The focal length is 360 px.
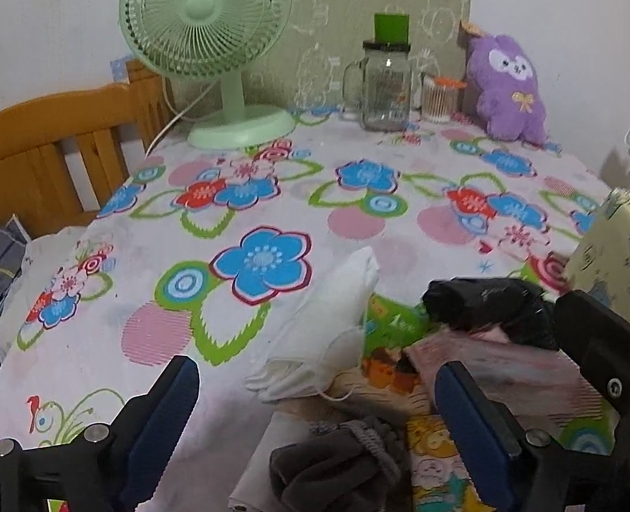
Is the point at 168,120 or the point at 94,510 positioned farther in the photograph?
the point at 168,120

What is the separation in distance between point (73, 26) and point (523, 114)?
843 mm

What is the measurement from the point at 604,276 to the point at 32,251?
78.2 cm

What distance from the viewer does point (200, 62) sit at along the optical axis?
38.1 cm

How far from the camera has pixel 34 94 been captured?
54.4cm

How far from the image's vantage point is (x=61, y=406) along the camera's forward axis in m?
0.181

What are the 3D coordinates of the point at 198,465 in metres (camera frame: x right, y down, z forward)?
(-0.062, 0.112, 0.161)

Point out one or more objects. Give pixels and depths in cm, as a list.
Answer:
- grey drawstring pouch (335, 482): 12.2 cm
- wooden headboard (38, 149): 60.0 cm
- white folded cloth (323, 336): 15.4 cm
- purple plush rabbit (509, 91): 48.0 cm
- green lid (392, 29): 42.9 cm
- flowered table (253, 208): 35.7 cm

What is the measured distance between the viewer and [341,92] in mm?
615

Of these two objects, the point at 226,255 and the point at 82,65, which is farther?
the point at 82,65

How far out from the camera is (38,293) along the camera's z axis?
376mm

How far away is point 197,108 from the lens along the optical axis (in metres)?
0.619

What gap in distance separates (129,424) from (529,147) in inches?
24.56

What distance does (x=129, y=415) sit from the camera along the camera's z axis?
0.248ft

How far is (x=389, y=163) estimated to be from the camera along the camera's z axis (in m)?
0.431

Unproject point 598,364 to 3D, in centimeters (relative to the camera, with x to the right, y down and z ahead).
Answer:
(6.9, 2.6, 6.4)

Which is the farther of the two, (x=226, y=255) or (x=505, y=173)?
(x=505, y=173)

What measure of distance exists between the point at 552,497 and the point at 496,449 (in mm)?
20
